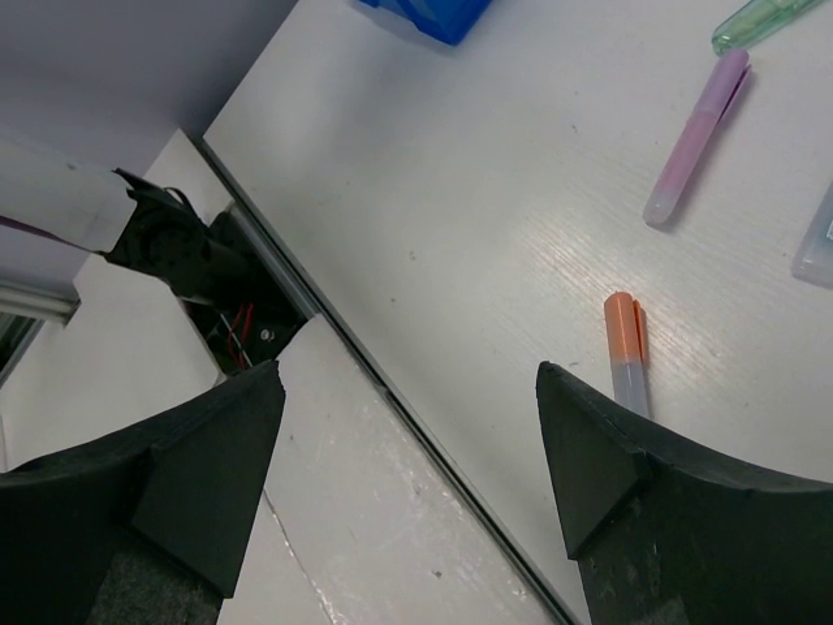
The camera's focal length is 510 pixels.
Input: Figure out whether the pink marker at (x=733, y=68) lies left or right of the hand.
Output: right
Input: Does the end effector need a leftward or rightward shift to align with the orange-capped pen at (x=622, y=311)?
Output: right
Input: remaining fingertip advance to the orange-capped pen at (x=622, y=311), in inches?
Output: 4.7
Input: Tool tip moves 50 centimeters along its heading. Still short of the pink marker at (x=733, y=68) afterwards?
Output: No
